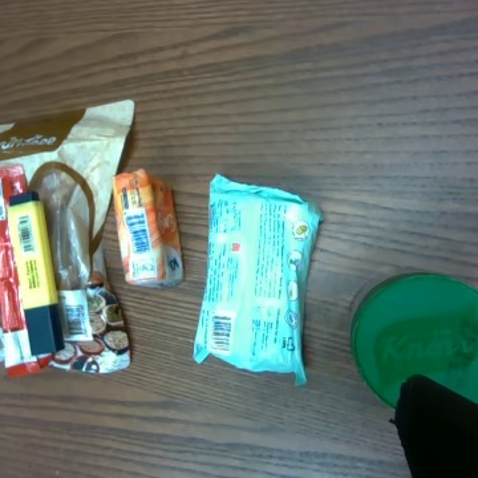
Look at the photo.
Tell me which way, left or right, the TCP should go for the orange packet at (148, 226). That's left.
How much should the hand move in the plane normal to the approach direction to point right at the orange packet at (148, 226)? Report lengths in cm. The gripper should go 3.0 centimeters left and 3.9 centimeters down.
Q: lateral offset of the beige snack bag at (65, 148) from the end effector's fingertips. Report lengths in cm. It comes to 9.5 centimeters left.
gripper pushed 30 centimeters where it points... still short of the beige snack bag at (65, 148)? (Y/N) N
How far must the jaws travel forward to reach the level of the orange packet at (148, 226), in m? 0.186 meters more.
